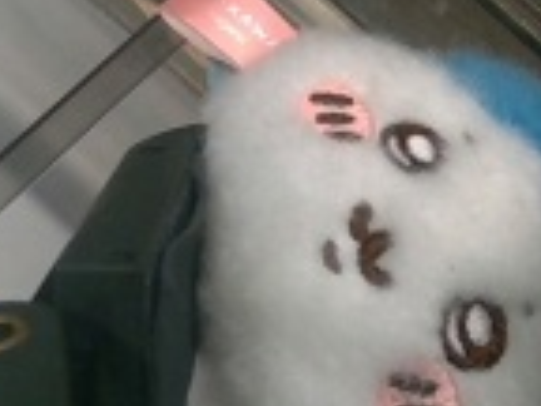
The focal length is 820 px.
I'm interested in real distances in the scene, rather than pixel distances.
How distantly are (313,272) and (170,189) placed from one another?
1.7 cm

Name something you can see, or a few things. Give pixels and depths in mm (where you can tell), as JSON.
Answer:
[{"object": "small white plush", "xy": [396, 291], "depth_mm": 80}, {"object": "pink tag", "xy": [227, 24]}]

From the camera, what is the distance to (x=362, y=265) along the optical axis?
8.0 cm

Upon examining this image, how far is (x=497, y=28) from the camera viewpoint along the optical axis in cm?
9.7

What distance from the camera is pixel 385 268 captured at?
0.080m

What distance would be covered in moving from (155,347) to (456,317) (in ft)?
0.095

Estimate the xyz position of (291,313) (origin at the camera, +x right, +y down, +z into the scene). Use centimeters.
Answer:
(0.2, 1.1, 8.1)

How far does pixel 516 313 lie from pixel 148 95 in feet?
0.448

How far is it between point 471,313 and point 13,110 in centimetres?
14.3

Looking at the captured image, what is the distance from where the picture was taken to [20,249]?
18.7 centimetres

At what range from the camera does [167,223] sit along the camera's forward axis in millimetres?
78

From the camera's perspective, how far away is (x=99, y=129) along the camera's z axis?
19.6 cm

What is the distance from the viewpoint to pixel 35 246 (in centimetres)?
18.8

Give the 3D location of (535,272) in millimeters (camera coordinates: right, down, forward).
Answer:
(27, 7, 81)

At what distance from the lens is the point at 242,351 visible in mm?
84
